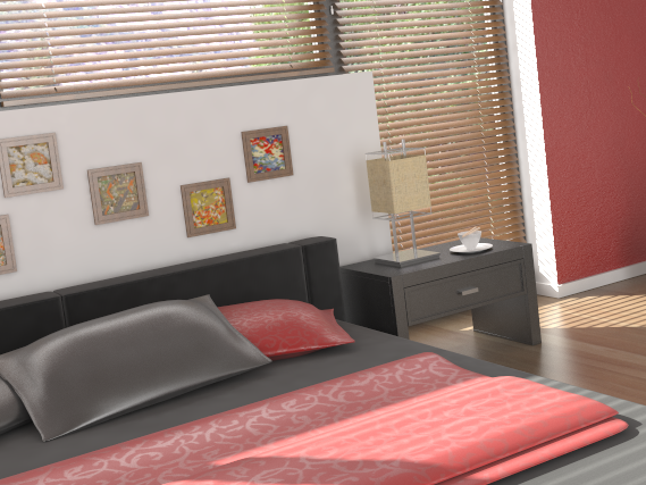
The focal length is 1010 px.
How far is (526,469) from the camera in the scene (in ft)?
7.04

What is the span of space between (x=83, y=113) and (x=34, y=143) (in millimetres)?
205

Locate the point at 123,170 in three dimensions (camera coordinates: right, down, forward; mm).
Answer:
(-725, -262, 3702)

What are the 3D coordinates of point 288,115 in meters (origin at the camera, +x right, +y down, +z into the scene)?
(-0.14, -0.51, 4.02)

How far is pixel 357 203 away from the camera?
4209 mm

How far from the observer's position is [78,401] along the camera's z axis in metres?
2.84

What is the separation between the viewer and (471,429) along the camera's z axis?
7.45 ft

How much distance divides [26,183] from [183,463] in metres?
1.54

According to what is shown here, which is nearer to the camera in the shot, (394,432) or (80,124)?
(394,432)

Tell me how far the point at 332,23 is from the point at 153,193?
48.3 inches

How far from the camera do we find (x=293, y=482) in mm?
2118

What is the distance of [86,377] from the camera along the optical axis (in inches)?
113

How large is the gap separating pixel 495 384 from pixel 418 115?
7.53ft

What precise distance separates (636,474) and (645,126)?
3.45m

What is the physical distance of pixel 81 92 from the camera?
392 centimetres

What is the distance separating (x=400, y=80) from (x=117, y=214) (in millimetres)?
1550

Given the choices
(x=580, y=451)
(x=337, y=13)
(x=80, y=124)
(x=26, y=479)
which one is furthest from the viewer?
(x=337, y=13)

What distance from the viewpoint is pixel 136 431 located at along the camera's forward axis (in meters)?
2.75

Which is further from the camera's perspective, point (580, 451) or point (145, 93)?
point (145, 93)

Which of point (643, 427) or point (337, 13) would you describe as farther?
point (337, 13)

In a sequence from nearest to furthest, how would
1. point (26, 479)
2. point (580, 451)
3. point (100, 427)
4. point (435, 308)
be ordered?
point (580, 451) < point (26, 479) < point (100, 427) < point (435, 308)

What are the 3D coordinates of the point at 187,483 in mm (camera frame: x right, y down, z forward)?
(-285, 510, 2194)

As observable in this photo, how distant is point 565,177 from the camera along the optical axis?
4907 mm
